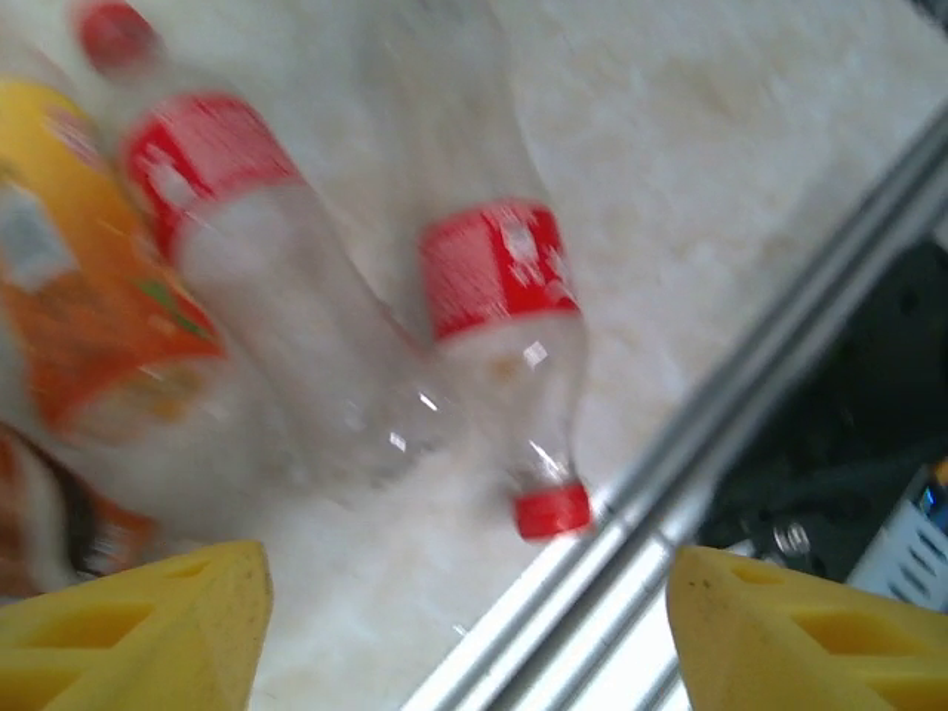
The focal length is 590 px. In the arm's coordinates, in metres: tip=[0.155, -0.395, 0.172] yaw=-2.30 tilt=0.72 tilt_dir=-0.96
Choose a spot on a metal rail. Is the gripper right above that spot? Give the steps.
Metal rail: at (742, 414)
Going straight down, the gripper lands at: (393, 532)
Gap right in the image ≈ 0.167 m
Gap up in the image ≈ 0.056 m
Image right, in the arm's axes = (cos(yaw), sin(yaw)) = (cos(-2.30), sin(-2.30)) = (-0.666, -0.746)
Image up, in the arm's axes = (-sin(yaw), cos(yaw)) = (0.746, -0.666)
Move = gap right × image right + gap up × image up = 0.167 × (-0.666, -0.746) + 0.056 × (0.746, -0.666) = (-0.069, -0.162) m
Target = tip + move = (0.155, -0.395) + (-0.069, -0.162) = (0.086, -0.557) m
Distance to move = √((-0.069)² + (-0.162)²) = 0.176 m
Lined up (within 0.02 m)? 0.176 ≥ 0.02, so no
